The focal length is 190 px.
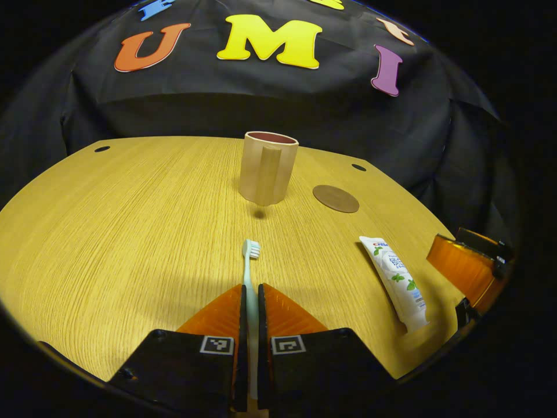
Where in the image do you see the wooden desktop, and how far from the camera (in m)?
(116,232), 0.148 m

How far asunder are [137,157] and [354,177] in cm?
53.7

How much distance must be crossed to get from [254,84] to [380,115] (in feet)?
1.566

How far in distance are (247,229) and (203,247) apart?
5.6 cm

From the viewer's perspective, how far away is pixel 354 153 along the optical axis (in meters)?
0.649

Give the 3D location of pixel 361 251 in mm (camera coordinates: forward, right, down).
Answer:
(220, 110, 62)

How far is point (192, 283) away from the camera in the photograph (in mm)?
136

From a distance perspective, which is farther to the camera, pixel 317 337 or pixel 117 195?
pixel 117 195

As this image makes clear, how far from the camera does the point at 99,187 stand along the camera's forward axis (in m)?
0.200

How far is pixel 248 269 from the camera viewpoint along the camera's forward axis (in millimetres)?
158

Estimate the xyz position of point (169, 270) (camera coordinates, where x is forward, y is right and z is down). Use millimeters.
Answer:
(137, -97, 64)

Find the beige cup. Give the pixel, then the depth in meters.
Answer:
(268, 168), 0.187 meters

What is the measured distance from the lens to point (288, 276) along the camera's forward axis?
0.547 ft

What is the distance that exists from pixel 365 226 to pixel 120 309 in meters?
0.330

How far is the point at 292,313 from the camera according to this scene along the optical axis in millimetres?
100

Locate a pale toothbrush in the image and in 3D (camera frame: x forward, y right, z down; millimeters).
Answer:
[252,304], at (121, -17, 81)

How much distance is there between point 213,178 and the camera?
295mm

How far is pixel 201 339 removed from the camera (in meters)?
0.060

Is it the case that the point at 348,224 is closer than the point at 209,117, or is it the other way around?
the point at 348,224

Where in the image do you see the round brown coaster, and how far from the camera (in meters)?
(335,198), 0.321 meters

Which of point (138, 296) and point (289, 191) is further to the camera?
point (289, 191)
